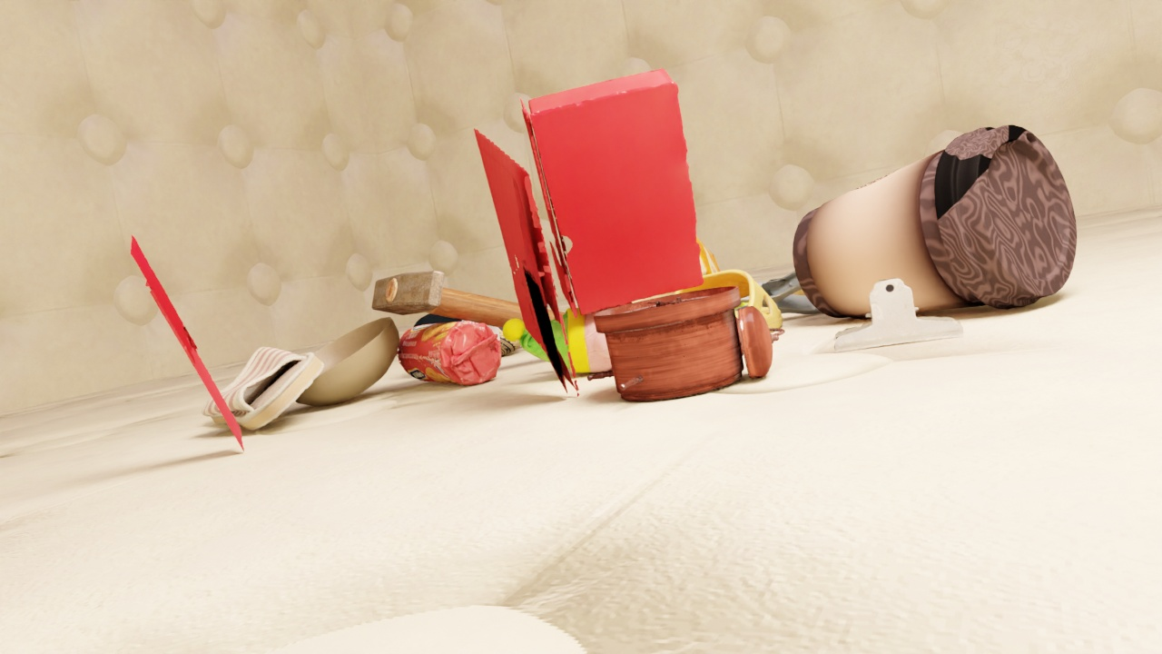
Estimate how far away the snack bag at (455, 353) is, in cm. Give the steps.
Edges: (397, 353), (501, 353)
Physical span across the line of sight ≈ 12.4 cm
Span in the image = 501 − 397 = 104 px
Focal length ≈ 830 px
Depth = focal length × physical span / span in the image = 830 × 12.4 / 104 = 99.0 cm
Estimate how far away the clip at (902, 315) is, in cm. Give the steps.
Edges: (833, 343), (963, 326)
Physical span across the line of sight ≈ 11.1 cm
Span in the image = √((963 − 833)² + (343 − 326)²) = 131 px
Depth = focal length × physical span / span in the image = 830 × 11.1 / 131 = 70.3 cm
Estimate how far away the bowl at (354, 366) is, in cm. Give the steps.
Edges: (298, 398), (398, 345)
Physical span across the line of sight ≈ 13.7 cm
Span in the image = √((398 − 298)² + (398 − 345)²) = 113 px
Depth = focal length × physical span / span in the image = 830 × 13.7 / 113 = 100.6 cm
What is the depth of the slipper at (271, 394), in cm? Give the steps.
Edges: (289, 351), (220, 426)
Physical span across the line of sight ≈ 11.4 cm
Span in the image = √((289 − 220)² + (426 − 351)²) = 102 px
Depth = focal length × physical span / span in the image = 830 × 11.4 / 102 = 92.8 cm
